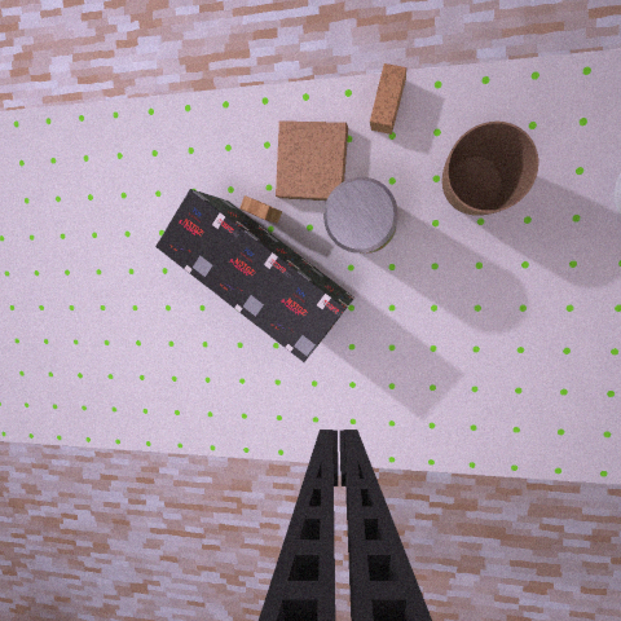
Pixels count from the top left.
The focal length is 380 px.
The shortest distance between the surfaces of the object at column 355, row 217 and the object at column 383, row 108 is 2.8 inches.
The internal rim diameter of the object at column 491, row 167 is 3.2 inches.
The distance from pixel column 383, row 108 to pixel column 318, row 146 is 3.3 inches.
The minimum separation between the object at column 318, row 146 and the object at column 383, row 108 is 1.1 inches.
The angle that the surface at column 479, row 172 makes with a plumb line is 90 degrees.
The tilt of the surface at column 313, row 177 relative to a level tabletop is 0 degrees.
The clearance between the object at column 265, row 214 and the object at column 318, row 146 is 0.5 inches.
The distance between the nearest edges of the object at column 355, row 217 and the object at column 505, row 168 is 2.1 inches.
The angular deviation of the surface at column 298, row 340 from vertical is 90 degrees.
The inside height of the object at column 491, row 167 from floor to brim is 3.4 inches.
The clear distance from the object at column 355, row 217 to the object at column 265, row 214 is 3.0 inches.
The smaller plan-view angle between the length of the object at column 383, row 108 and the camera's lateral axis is 77 degrees.
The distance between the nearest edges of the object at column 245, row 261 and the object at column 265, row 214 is 0.3 inches.
